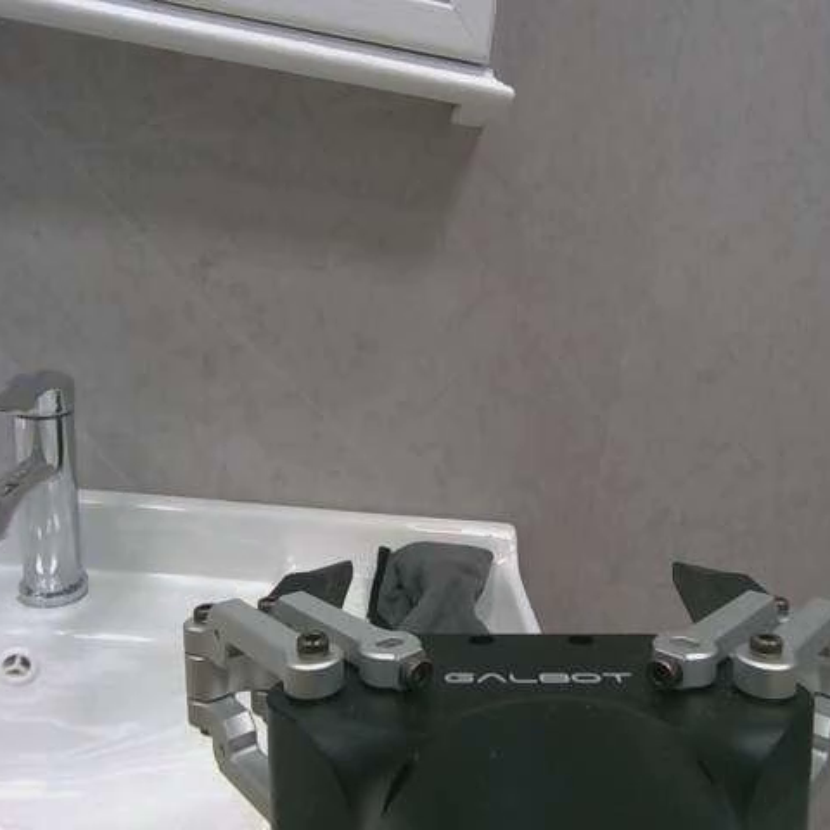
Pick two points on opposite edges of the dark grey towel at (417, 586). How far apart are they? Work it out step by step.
Actual span: about 9.0 cm
Endpoints: (376, 583), (481, 591)
Span in the image = sqrt((481 - 376)^2 + (591 - 583)^2) = 105 px
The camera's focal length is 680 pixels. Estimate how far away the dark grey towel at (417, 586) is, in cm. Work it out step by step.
Distance from the camera = focal length * actual span / span in the image = 680 * 9.0 / 105 = 58.3 cm
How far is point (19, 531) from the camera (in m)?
0.543
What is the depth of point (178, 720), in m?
0.536
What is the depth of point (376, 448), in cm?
64.4
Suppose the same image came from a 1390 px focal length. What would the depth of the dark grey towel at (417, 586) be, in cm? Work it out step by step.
Distance from the camera = focal length * actual span / span in the image = 1390 * 9.0 / 105 = 119.1 cm
